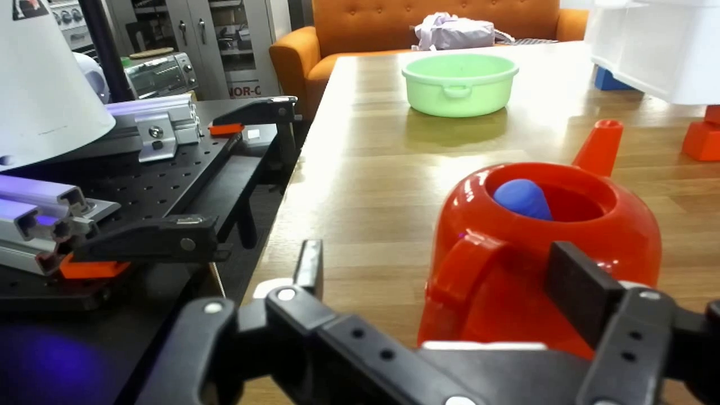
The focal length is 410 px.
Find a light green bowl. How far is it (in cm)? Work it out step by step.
Pixel: (458, 82)
Opposite edges: (406, 85), (511, 85)
Span in pixels = 511 - 406 = 105 px
Actual span ≈ 13.3 cm
Distance = focal length · actual span / span in pixels = 410 · 13.3 / 105 = 51.9 cm
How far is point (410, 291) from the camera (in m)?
0.262
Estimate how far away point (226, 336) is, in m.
0.100
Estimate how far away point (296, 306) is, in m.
0.109
